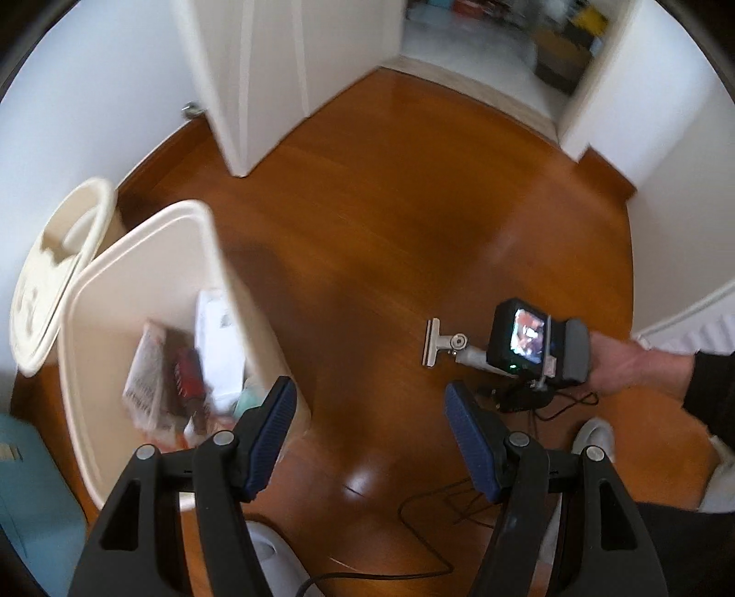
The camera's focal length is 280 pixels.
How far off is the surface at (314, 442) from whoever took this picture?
36.2 cm

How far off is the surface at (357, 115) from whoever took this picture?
62.7 cm

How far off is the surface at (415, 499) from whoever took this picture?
33.3 cm

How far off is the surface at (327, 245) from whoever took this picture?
47.2 cm

